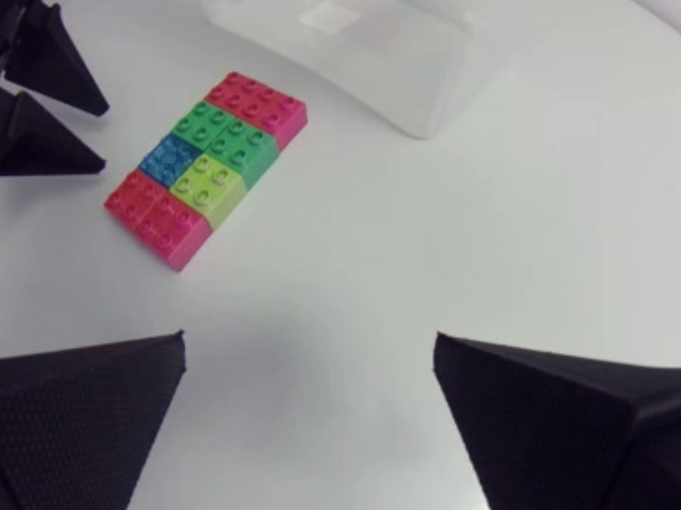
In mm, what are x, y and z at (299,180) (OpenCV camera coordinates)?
(-25, -45, 242)

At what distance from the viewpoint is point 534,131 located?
0.26 meters

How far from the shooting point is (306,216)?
9.16 inches

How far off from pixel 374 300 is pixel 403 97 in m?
0.12

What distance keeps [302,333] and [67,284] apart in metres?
0.15

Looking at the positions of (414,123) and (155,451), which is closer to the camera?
(155,451)

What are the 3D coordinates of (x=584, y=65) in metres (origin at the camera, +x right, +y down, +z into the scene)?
(0.224, -0.167, 0.292)

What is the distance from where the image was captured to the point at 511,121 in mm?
262

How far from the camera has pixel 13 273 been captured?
0.22m

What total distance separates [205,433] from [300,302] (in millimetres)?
85

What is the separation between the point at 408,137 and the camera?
25.5 cm

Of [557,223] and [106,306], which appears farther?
[557,223]

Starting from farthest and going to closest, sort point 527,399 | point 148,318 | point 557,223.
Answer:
point 557,223, point 148,318, point 527,399

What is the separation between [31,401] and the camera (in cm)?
4.3

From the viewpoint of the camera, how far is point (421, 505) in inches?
6.77

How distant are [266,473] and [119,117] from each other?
0.870 feet

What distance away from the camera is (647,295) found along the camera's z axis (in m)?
0.21

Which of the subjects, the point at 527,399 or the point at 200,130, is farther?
the point at 200,130

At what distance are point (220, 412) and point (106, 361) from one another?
0.459ft

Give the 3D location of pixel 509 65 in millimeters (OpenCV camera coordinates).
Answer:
(139, -151, 286)

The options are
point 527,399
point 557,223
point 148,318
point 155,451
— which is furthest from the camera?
point 557,223

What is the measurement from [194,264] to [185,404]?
79 mm

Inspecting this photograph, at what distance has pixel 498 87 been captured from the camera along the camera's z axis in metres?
0.28
